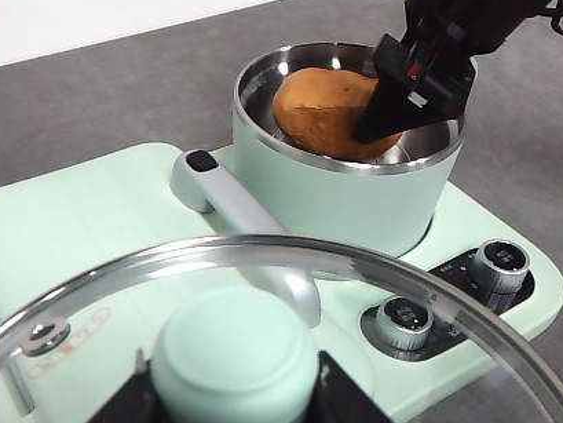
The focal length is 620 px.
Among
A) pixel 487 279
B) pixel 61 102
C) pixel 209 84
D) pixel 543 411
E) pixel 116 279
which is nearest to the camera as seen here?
pixel 543 411

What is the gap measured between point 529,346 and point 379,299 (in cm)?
22.6

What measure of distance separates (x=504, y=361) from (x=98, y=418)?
10.9 cm

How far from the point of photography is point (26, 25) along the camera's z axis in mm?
680

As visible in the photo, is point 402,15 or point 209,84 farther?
point 402,15

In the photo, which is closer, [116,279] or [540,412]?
[540,412]

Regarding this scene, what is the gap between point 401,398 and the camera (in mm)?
351

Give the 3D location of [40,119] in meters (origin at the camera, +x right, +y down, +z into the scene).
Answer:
(-0.241, -0.093, 0.615)

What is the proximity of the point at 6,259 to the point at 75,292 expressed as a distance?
0.689 ft

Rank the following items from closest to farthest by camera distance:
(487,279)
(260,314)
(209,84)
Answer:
1. (260,314)
2. (487,279)
3. (209,84)

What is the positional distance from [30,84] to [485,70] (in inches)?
20.53

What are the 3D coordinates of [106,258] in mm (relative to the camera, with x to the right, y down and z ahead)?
(-105, 28, 369)

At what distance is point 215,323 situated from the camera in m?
0.115

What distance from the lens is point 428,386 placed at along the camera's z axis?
1.168ft

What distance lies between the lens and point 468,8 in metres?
0.356

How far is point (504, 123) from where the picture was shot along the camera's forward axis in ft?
2.254

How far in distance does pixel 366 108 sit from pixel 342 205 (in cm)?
7.4

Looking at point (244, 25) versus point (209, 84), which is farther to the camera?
point (244, 25)

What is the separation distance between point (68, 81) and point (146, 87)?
0.280 feet

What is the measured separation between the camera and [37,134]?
597 mm

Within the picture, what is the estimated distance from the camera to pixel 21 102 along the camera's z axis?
0.635 m

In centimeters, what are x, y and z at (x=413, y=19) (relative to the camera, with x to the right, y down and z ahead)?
(7.8, -11.4, 38.3)

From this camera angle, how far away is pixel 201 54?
2.439ft
